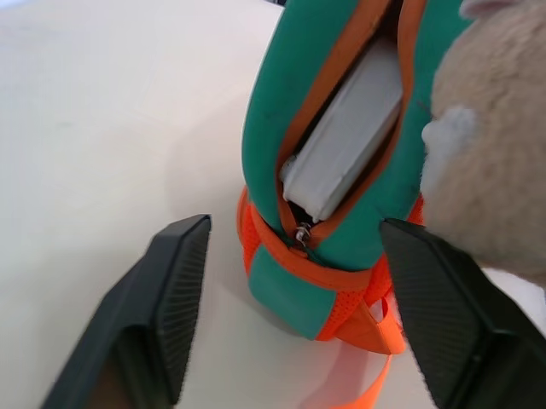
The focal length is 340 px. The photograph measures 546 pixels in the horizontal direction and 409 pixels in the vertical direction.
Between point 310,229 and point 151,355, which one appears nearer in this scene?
point 151,355

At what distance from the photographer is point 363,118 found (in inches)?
4.10

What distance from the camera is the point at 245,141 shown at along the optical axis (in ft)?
0.391

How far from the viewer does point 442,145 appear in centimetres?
7.6

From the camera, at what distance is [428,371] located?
2.88 inches

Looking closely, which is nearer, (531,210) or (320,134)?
(531,210)

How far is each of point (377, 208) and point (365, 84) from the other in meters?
0.039

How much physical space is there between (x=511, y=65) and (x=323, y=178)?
0.195ft

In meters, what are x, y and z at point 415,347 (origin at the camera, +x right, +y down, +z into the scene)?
(0.034, 0.034, 0.079)

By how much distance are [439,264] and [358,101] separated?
0.186ft

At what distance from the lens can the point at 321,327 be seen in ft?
0.508

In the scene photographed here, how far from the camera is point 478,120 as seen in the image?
0.228ft

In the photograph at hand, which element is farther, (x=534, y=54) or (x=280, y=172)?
(x=280, y=172)

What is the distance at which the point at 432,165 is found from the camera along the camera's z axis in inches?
3.11

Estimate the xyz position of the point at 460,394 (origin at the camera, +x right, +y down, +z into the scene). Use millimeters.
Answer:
(37, 37, 65)

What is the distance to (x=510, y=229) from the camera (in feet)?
0.207

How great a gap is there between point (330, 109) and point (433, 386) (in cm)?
8.0

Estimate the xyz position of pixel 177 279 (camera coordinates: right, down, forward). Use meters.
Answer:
(-0.020, 0.015, 0.069)

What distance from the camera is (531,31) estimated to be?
0.063 metres
